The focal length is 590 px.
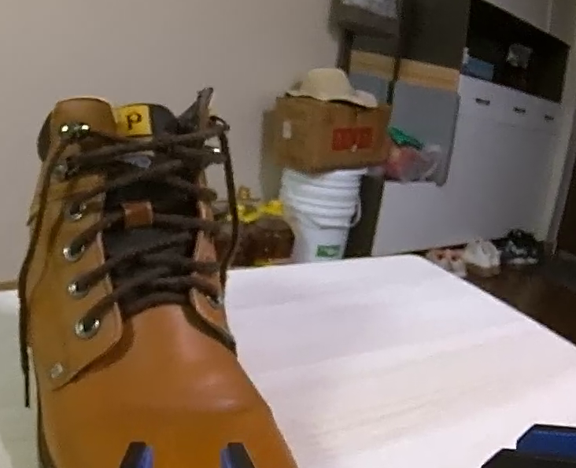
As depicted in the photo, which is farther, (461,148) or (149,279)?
(461,148)

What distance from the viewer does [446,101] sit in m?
2.549

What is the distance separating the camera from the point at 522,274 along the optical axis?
309.5cm

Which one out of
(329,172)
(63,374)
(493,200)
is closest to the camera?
(63,374)

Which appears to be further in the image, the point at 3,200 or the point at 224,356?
the point at 3,200

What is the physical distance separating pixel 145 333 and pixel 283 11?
2.227m

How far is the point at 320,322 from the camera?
1.538 feet

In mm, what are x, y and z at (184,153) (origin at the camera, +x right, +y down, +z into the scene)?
(-53, -42, 301)

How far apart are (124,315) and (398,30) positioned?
99.24 inches

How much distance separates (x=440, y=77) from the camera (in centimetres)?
255.9

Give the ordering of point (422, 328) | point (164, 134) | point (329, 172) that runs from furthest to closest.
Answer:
point (329, 172) > point (422, 328) > point (164, 134)

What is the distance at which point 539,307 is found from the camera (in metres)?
2.660

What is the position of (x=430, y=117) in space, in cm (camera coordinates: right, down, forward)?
(65.9, -53.6, 260.8)

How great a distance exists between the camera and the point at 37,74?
1747mm

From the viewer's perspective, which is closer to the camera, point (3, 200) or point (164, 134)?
point (164, 134)

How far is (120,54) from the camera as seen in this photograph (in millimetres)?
1912

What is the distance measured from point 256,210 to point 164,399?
1.914m

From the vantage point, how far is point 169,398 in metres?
0.240

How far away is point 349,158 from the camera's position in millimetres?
2312

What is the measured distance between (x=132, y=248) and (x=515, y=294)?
2789mm

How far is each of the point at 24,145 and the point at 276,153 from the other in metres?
0.970

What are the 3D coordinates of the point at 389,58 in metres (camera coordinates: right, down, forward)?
(0.492, -0.827, 2.673)

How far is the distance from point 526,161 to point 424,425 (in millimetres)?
3132
